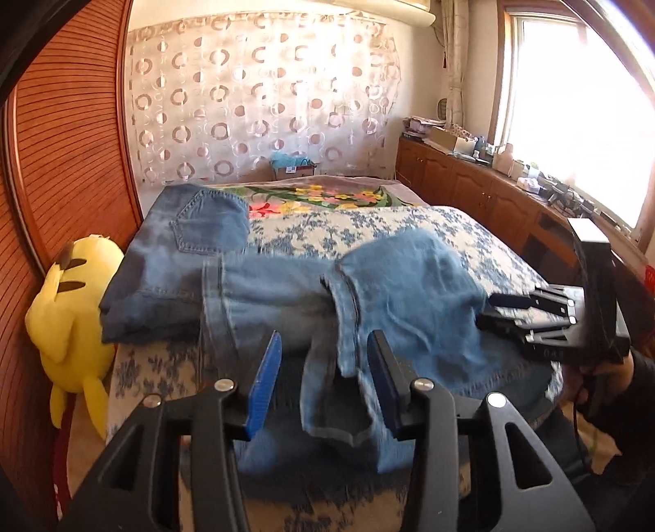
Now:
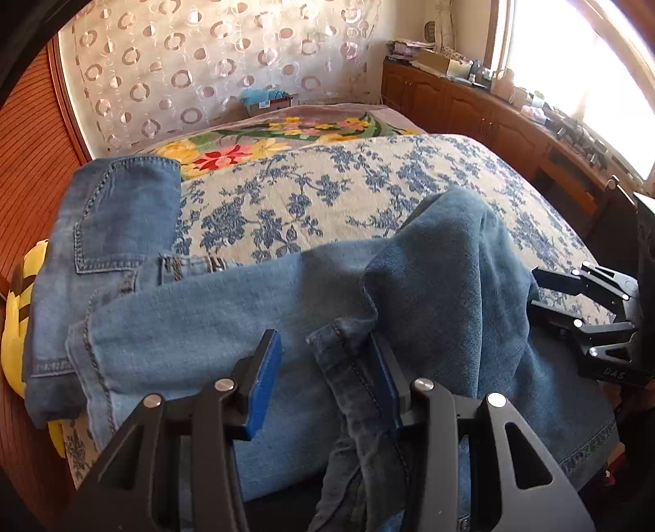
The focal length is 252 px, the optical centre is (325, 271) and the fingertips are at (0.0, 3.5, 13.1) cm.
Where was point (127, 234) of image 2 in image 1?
[219, 235]
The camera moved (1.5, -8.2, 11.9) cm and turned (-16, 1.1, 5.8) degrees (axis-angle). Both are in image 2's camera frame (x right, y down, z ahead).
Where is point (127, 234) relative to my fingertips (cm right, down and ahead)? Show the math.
Same point in image 1: (219, 235)
Lens distortion: too large to triangulate
Depth ≈ 16.2 cm
Right of the camera ≈ -16.7 cm
Down from the camera ≈ -3.2 cm
Offset = (right, down, depth) - fingertips = (-16.7, -3.2, 16.2) - (0.0, 3.5, 13.1) = (-16.7, -6.7, 3.1) cm
If I closed now, would that point be between the fingertips? no
